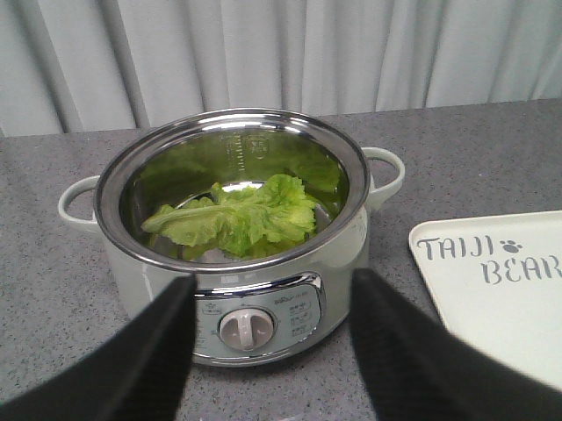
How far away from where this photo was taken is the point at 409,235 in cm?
46.9

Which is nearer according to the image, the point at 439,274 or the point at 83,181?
the point at 83,181

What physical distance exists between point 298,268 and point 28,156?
567 mm

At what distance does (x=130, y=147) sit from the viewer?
41.6 centimetres

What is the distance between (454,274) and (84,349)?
362 mm

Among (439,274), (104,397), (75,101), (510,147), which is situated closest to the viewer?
(104,397)

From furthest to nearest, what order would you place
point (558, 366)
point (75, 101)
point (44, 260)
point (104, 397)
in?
point (75, 101) > point (44, 260) > point (558, 366) > point (104, 397)

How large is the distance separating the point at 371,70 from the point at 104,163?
0.442 m

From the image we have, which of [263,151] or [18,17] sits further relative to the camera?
[18,17]

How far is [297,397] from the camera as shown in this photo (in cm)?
35.3

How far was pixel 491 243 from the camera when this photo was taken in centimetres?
46.8

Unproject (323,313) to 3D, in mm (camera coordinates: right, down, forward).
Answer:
(41, 92, 333)

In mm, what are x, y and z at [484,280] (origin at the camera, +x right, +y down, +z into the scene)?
(211, 86, 430)

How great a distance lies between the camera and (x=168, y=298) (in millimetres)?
99

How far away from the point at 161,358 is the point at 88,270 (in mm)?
437

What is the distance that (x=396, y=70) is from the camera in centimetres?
68.7

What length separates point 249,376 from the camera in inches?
14.54

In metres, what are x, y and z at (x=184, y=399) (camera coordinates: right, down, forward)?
(-0.069, 0.169, 0.358)

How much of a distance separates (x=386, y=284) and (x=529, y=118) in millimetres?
704

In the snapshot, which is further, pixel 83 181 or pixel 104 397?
pixel 83 181

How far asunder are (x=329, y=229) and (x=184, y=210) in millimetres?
160

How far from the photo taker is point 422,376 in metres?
0.072

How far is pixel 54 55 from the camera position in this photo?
682 mm
